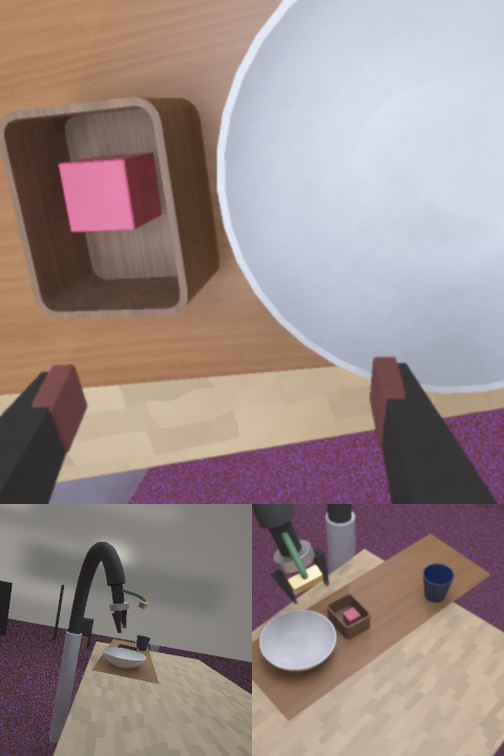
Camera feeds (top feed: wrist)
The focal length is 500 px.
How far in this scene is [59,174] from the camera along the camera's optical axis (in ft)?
0.83

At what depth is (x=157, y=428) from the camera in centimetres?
30.4

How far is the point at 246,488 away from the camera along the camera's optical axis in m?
1.14

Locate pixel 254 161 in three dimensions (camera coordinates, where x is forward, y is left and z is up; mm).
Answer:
(212, -1, 38)

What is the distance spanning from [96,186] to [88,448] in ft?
0.59

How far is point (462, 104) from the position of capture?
0.688 ft

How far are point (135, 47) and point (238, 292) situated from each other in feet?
0.43

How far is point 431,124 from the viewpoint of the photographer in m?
0.21

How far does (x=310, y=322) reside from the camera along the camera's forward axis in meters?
0.22

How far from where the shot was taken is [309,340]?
8.27 inches

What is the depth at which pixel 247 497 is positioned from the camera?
1.15 meters

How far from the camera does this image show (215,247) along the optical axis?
0.26 meters

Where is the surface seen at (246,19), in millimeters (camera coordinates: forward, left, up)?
(225, 2, 106)

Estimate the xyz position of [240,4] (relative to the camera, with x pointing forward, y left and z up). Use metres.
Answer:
(0.223, 0.005, 0.113)
